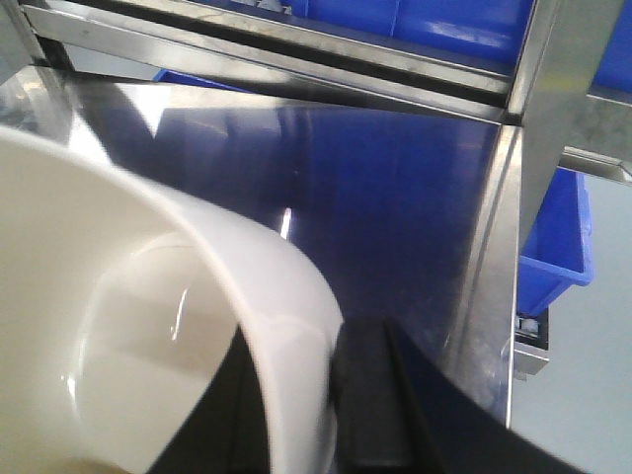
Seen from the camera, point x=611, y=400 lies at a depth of 1.026 metres.
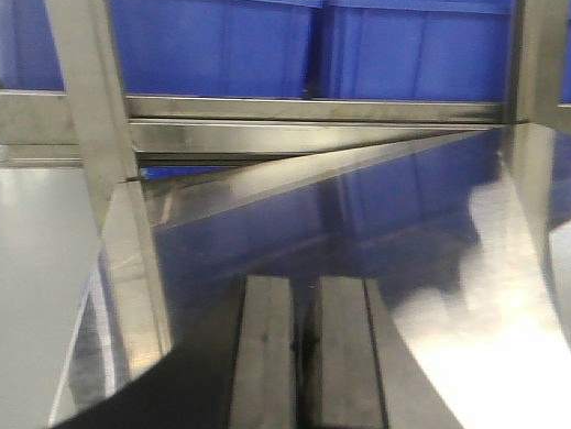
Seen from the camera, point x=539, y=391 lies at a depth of 0.292 metres.
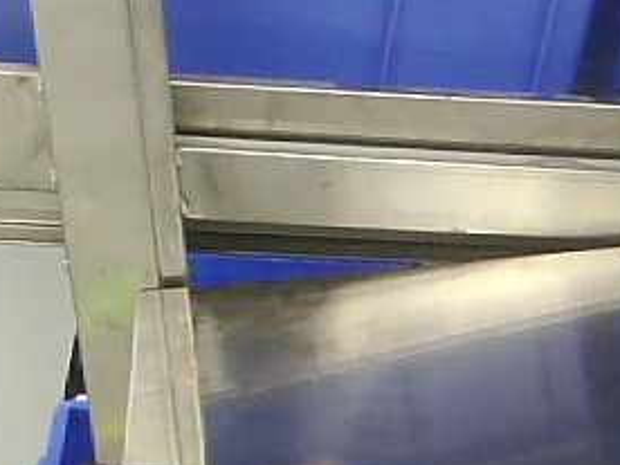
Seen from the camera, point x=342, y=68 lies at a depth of 0.698 metres.
